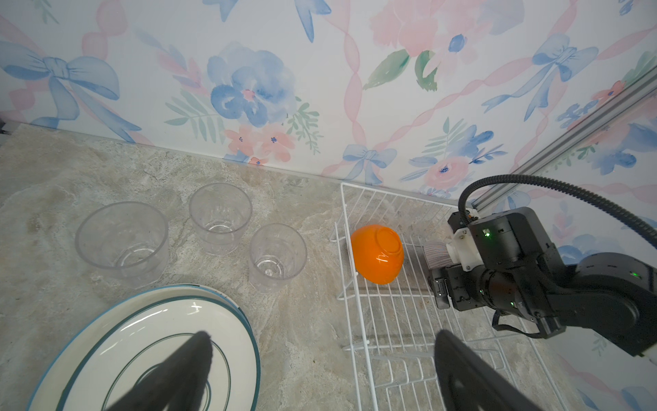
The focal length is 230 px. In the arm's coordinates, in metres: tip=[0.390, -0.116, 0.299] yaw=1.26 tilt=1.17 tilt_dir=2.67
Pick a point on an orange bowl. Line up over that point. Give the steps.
Orange bowl: pixel (377, 247)
Going straight down, the gripper lands at: (245, 387)
Gap right in the picture ~ 0.192 m
Gap up in the picture ~ 0.196 m
Picture right, in the arm's axes = (cos(yaw), sin(yaw)) = (cos(1.26), sin(1.26)) = (0.306, 0.952)
Picture up, in the arm's axes = (-sin(yaw), cos(yaw)) = (-0.952, 0.306)
Move = gap right * picture right + gap up * picture up = 0.192 * (0.306, 0.952) + 0.196 * (-0.952, 0.306) = (-0.128, 0.243) m
Target = tip + move = (0.390, -0.116) + (-0.128, 0.243) = (0.262, 0.127) m
Length of the move = sqrt((-0.128)**2 + 0.243**2) = 0.275 m
Lined up already (within 0.02 m)? 0.275 >= 0.02, so no
